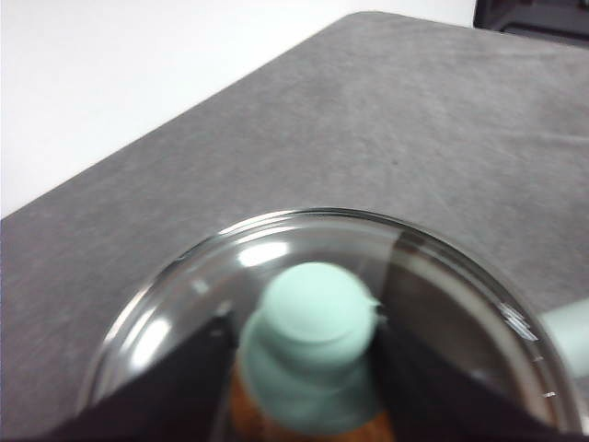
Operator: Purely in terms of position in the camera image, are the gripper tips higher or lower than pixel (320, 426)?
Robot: In the camera image, the gripper tips appear higher than pixel (320, 426).
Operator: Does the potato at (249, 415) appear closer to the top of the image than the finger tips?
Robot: No.
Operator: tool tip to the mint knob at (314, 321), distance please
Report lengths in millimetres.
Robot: 30 millimetres away.
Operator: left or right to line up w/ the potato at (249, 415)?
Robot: Pretty sure it's left.
